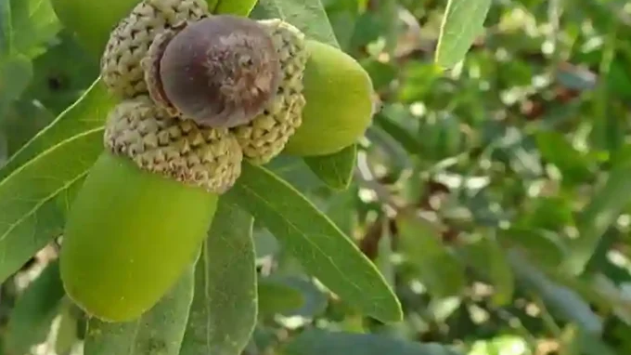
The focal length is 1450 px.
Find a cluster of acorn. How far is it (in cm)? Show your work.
Location: (179, 114)
Edges: (136, 317), (201, 0)
Apparent size = sqrt((201 - 136)^2 + (317 - 0)^2) = 324 px
True size ≈ 3.7 cm
Depth = focal length * true size / apparent size = 1450 * 3.7 / 324 = 16.6 cm
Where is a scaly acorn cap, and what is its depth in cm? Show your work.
Location: (283, 101)
Edges: (261, 163), (295, 27)
Apparent size = sqrt((295 - 261)^2 + (163 - 27)^2) = 140 px
True size ≈ 1.6 cm
Depth = focal length * true size / apparent size = 1450 * 1.6 / 140 = 16.6 cm
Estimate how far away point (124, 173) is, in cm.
16.6
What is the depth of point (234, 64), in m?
0.159
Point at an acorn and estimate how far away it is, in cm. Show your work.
Location: (130, 238)
Edges: (83, 308), (172, 178)
Apparent size = sqrt((172 - 83)^2 + (308 - 178)^2) = 158 px
True size ≈ 1.8 cm
Depth = focal length * true size / apparent size = 1450 * 1.8 / 158 = 16.5 cm
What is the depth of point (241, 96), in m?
0.161
